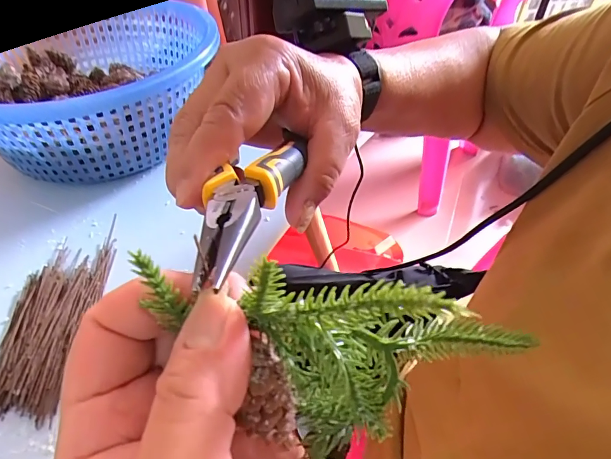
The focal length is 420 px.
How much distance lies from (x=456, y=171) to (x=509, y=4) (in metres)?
0.502

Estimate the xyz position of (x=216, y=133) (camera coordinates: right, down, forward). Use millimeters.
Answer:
(-38, -40, 173)

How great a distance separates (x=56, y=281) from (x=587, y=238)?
0.350 m

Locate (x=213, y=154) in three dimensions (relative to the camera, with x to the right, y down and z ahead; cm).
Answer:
(-3.9, -3.2, 17.4)

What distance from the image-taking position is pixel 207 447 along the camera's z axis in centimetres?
9.1

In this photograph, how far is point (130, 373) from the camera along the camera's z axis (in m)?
0.118

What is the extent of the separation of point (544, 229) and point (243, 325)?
0.238 meters

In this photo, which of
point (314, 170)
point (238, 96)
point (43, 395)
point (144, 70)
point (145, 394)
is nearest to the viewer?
point (145, 394)

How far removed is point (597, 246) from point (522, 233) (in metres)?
0.075

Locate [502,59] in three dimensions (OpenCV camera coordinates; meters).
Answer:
(0.146, -0.127, 0.326)

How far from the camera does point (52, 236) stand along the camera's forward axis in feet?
1.146

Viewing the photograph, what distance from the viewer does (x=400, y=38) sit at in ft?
3.525

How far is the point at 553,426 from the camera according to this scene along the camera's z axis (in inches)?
8.46

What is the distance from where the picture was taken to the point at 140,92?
32.7 centimetres

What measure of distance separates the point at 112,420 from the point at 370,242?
103.8 centimetres

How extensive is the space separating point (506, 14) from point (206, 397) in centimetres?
133.5

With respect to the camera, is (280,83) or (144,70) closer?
(280,83)

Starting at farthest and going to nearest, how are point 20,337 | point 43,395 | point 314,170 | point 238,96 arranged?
point 20,337, point 43,395, point 314,170, point 238,96

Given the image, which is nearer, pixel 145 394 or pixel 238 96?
pixel 145 394

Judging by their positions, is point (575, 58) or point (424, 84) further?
point (424, 84)

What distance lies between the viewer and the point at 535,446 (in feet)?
0.722

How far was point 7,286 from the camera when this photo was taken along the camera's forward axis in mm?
308

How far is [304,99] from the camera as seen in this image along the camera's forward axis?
0.651 feet
